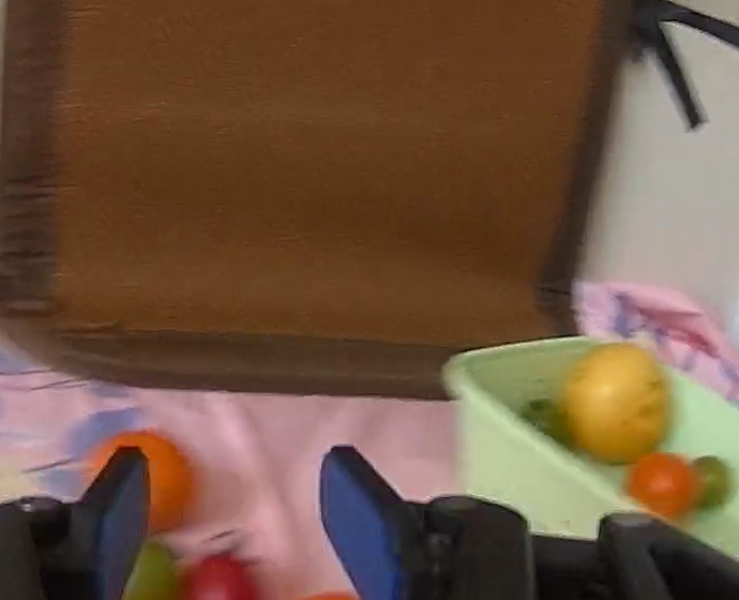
Operator: Which is further into the scene, the point at <719, 331> or the point at <407, 375>?
Robot: point at <719, 331>
Operator: Which is further into the scene, the point at <274, 369> or the point at <708, 132>?
Robot: point at <708, 132>
Operator: Which is further into the scene, the point at <239, 116> or the point at <547, 484>?
Robot: point at <239, 116>
Operator: Determine the distance from the point at <239, 116> to the point at <274, 369>. I need it in inches. Digits only.
Robot: 5.6
Operator: What's the distance to the point at <604, 231> from the camera position, in inches? Digits only.
Robot: 23.8
Operator: distance from the point at <547, 484> to the point at <604, 231>, in inches? Digits only.
Robot: 12.9
Operator: If you measured straight from the point at <407, 375> to the point at <719, 331> with a ruler, what would you get, in inches? Digits only.
Robot: 12.8
